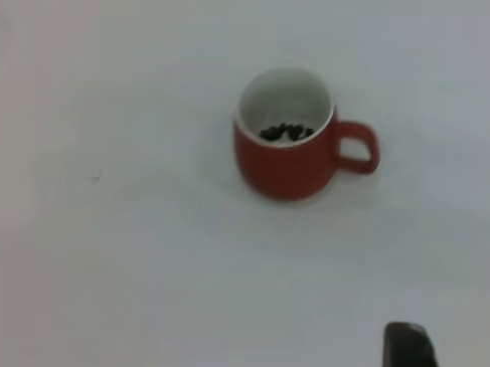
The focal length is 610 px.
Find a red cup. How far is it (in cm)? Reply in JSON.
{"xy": [285, 158], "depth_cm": 47.7}
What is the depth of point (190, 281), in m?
0.51
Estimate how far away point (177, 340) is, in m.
0.48
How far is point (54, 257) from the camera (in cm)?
52.1
